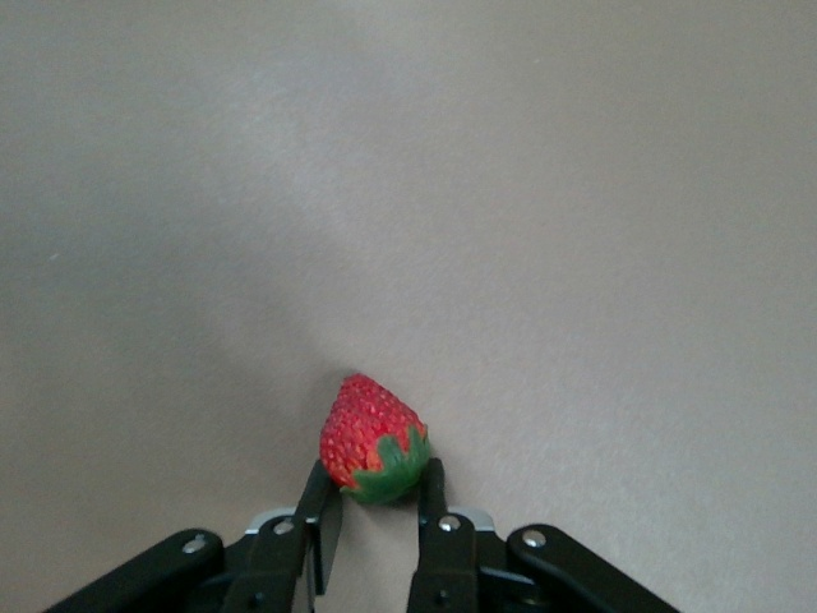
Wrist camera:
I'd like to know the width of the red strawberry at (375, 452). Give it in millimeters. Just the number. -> 30
